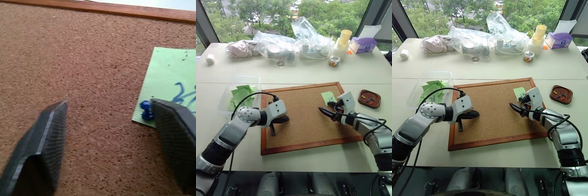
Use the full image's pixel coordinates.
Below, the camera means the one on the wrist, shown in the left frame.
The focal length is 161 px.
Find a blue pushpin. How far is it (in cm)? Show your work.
Location: (146, 109)
Endpoints: (145, 100), (148, 121)
Span in the image = √((148 − 145)² + (121 − 100)²) = 21 px
Actual span ≈ 1.3 cm
Distance = focal length × actual span ÷ span in the image = 161 × 1.3 ÷ 21 = 10.0 cm
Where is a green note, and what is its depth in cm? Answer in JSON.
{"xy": [185, 86], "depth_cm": 11.1}
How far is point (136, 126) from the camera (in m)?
0.101
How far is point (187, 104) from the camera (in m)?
0.103
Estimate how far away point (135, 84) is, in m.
0.120
